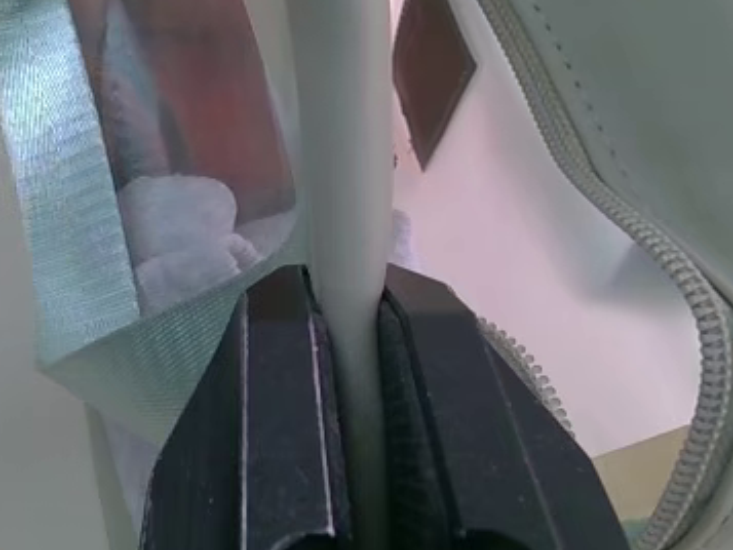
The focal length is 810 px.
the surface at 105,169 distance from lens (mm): 151
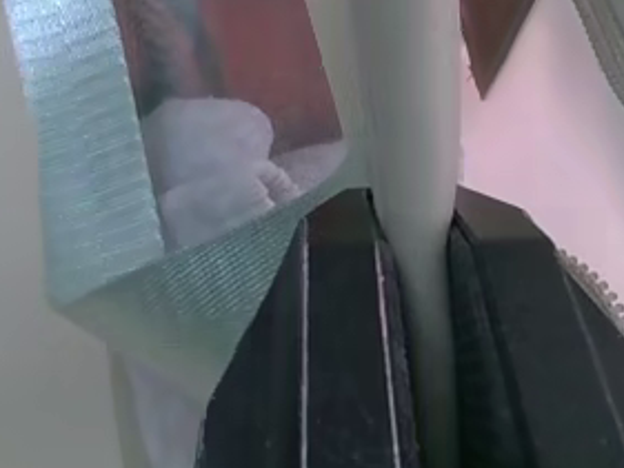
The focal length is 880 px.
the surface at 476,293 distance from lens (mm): 70
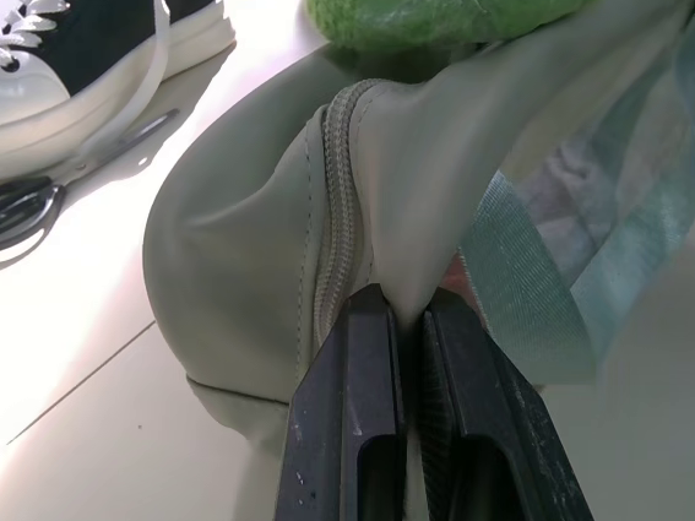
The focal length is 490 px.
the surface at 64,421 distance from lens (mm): 230
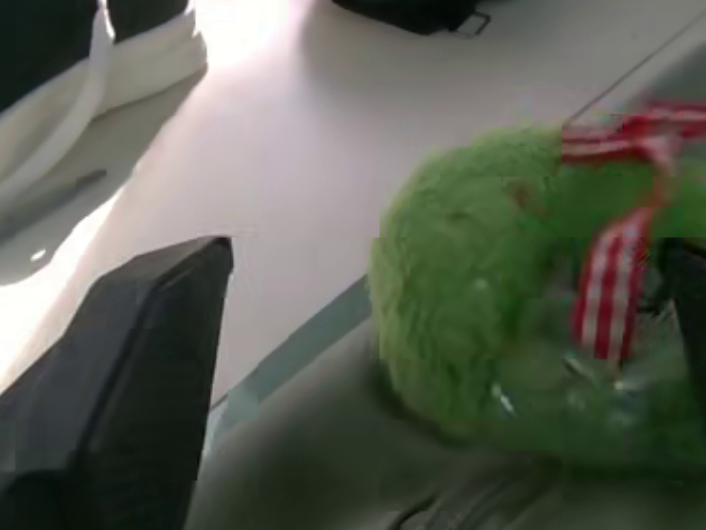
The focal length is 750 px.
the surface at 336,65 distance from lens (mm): 466
